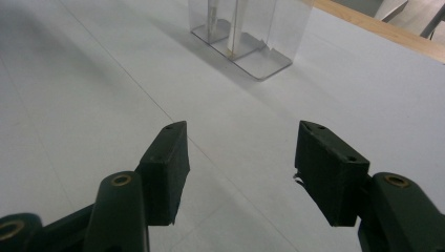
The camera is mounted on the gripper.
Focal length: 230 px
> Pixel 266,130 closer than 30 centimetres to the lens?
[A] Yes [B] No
[A] Yes
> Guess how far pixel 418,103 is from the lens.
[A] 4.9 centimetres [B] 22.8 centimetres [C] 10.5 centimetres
[B] 22.8 centimetres
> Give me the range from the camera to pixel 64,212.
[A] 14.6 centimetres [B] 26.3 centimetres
[A] 14.6 centimetres
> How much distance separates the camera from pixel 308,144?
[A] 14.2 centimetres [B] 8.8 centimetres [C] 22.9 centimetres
[B] 8.8 centimetres
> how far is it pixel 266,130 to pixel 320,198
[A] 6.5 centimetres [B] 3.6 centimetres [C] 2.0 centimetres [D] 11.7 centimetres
[D] 11.7 centimetres
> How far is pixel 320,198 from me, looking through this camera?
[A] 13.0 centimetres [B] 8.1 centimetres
[B] 8.1 centimetres
